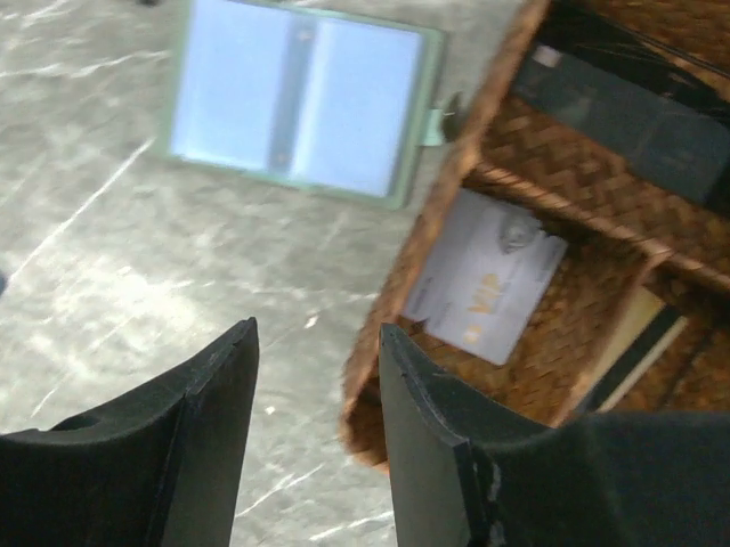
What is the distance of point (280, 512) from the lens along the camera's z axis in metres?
0.341

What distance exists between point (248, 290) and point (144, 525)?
0.261 m

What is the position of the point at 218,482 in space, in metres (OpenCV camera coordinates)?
(-0.030, 0.043, 0.099)

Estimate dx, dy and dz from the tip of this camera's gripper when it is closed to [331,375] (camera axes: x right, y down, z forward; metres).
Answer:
(-0.007, 0.049, 0.175)

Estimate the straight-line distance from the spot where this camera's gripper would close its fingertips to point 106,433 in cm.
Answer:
8.8

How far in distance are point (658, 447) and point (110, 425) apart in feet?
0.221

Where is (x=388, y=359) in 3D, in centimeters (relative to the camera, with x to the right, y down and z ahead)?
(0.6, 2.1, 12.0)

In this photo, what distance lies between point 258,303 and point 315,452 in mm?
109

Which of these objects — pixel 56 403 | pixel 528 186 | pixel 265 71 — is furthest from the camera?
pixel 56 403

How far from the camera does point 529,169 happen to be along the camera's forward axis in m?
0.296

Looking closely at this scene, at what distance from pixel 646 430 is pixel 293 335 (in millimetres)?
296

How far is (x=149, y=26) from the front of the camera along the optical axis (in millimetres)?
295

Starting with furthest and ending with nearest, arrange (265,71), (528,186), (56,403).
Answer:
1. (56,403)
2. (265,71)
3. (528,186)

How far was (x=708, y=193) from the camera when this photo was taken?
0.294 m

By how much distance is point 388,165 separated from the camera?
297 mm

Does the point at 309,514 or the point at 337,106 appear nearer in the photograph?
the point at 337,106

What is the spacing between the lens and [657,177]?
0.294m

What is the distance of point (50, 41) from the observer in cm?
29.8

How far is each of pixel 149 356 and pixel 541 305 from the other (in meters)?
0.256

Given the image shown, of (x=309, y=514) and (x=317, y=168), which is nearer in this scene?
(x=317, y=168)

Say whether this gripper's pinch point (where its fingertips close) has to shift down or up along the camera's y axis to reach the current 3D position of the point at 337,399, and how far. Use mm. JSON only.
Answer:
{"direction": "down", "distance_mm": 65}

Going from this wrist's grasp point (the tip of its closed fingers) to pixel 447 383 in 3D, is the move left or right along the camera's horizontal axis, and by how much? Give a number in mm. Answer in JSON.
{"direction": "right", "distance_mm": 31}

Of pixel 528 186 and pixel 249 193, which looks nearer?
pixel 528 186

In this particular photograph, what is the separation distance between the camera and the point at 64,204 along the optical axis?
0.314m

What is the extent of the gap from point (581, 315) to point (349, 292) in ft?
0.436

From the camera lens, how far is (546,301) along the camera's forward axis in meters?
0.305

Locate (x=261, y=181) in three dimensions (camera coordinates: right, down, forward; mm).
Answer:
(-65, -57, 306)
